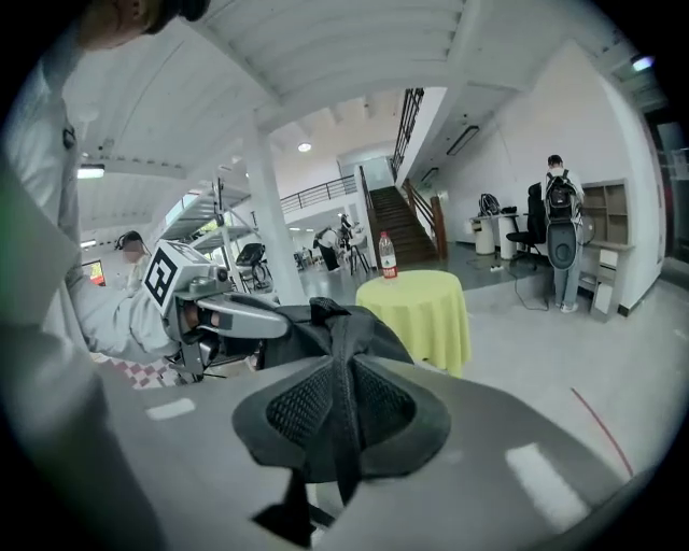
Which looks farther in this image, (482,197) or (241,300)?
(482,197)

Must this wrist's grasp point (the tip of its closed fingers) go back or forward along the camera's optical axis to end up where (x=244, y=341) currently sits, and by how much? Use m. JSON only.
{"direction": "forward", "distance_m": 0.070}

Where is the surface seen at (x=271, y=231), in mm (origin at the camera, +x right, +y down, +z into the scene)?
(-783, -444, 1580)

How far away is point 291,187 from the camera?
6.22 meters

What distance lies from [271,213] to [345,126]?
608.6 centimetres

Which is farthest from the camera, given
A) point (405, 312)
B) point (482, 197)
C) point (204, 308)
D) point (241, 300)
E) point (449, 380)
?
point (482, 197)

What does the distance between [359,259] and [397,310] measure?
3.15 metres

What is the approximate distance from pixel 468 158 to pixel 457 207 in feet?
4.86

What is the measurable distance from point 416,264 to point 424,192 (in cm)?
380.9

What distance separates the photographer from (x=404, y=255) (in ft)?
11.71

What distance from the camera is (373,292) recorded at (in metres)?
0.94

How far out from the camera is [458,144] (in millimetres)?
2243

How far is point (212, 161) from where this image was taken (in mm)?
1622

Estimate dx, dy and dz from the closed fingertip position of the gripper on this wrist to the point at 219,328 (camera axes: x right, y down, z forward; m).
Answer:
(-0.132, 0.006, 0.039)

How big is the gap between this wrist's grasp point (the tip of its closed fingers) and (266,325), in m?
0.09

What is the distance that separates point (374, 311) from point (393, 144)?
6869mm

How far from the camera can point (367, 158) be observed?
5.49 meters

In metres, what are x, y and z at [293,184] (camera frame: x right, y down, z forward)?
(-2.254, -3.781, 6.156)

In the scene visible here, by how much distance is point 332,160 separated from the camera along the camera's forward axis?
5.65 meters

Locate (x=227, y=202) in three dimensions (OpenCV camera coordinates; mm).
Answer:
(-1426, -857, 1600)

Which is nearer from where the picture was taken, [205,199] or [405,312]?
[405,312]

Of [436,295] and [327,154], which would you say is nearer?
[436,295]

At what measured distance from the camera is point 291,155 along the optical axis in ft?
18.45

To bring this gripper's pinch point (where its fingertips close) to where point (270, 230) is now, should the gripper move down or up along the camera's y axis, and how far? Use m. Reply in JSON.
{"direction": "up", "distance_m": 0.509}

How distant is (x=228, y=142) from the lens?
145.8 cm

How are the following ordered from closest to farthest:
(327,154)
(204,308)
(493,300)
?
(204,308) → (493,300) → (327,154)

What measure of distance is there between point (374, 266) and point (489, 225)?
2.50 meters
